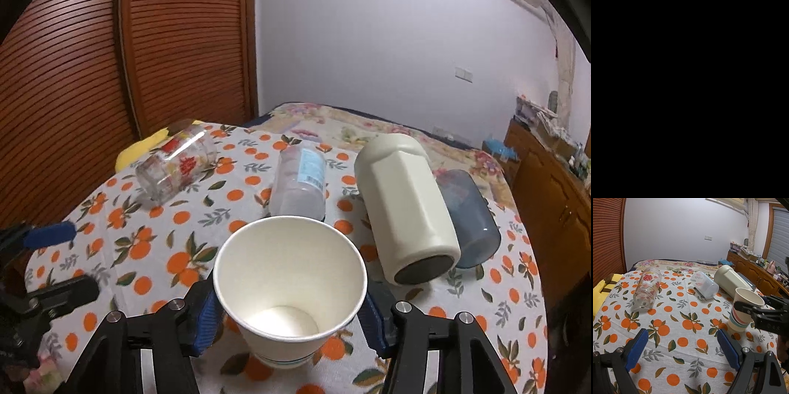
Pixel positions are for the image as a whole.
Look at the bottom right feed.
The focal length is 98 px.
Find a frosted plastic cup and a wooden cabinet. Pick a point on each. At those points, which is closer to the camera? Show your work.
Frosted plastic cup: pixel (704, 286), depth ≈ 27.0 cm
Wooden cabinet: pixel (755, 274), depth ≈ 128.6 cm
Depths: 27.0 < 128.6
Answer: frosted plastic cup
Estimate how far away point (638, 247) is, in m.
1.713
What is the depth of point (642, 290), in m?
0.205
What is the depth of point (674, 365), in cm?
13.9
